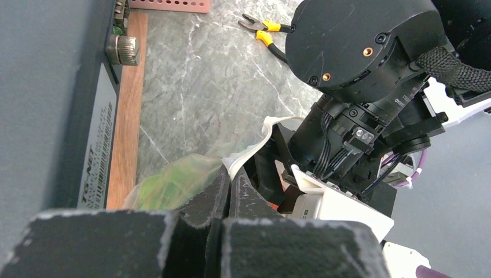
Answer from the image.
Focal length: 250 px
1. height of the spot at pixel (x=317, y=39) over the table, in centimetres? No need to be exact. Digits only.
28
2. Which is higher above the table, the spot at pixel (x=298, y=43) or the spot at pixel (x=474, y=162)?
spot at pixel (x=298, y=43)
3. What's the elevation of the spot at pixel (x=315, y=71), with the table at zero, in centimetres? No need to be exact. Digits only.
27
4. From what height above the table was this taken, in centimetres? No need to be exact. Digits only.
37
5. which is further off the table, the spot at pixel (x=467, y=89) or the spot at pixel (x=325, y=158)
spot at pixel (x=467, y=89)
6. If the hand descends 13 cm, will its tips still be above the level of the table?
yep
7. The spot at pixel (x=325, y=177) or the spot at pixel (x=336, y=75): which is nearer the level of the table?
spot at pixel (x=325, y=177)
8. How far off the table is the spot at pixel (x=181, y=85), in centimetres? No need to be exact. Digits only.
0
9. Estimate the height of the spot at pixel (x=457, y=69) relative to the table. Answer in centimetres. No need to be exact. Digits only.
28
